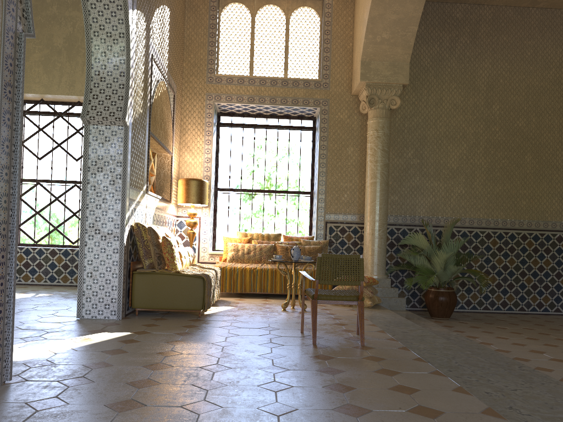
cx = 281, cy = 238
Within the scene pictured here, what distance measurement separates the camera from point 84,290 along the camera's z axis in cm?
775

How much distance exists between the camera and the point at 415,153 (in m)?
13.1

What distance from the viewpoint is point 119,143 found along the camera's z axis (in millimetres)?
7791

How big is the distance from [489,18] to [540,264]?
22.4 ft

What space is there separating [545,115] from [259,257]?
8.68 metres

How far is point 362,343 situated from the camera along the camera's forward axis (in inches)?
255

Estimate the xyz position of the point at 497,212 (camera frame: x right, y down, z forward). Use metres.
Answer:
(5.83, -0.70, 13.15)

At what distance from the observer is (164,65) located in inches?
411

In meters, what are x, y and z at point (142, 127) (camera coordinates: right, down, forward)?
(-2.52, -2.01, 8.83)

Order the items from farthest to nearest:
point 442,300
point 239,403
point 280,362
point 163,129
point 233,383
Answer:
1. point 442,300
2. point 163,129
3. point 280,362
4. point 233,383
5. point 239,403

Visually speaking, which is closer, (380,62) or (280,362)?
(280,362)

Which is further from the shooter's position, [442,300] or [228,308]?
[442,300]

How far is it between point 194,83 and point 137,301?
6951 millimetres

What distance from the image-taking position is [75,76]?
12.7 meters

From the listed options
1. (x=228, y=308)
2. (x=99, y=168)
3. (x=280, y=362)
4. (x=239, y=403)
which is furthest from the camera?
(x=228, y=308)

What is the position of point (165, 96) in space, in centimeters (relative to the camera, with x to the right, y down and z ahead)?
(-254, -310, 1064)

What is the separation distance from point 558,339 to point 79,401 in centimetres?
900

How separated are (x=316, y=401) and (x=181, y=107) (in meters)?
10.4

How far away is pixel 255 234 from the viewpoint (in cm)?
1263

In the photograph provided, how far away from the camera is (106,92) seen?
7749mm

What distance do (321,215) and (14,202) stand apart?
9.29 meters

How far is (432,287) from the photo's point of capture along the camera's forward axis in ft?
38.2

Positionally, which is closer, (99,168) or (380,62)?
(99,168)
